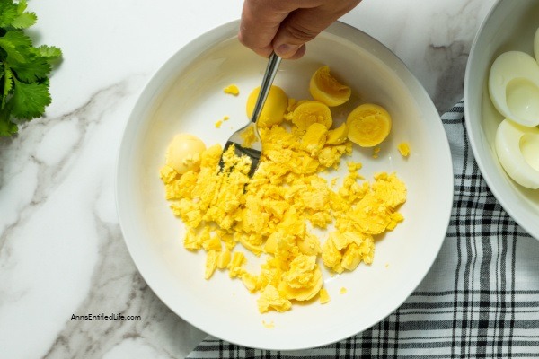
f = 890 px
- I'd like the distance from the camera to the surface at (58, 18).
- 24.2 in.
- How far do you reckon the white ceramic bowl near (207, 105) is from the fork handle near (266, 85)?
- 2.2 in.
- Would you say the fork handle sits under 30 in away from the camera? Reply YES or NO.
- YES.
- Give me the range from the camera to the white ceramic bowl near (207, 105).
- 24.0 in.
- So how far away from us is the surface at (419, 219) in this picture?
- 23.3 in.
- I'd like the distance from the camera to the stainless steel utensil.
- 23.1 in.
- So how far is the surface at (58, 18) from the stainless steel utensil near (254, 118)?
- 6.1 in.
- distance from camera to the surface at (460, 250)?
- 23.9 in.
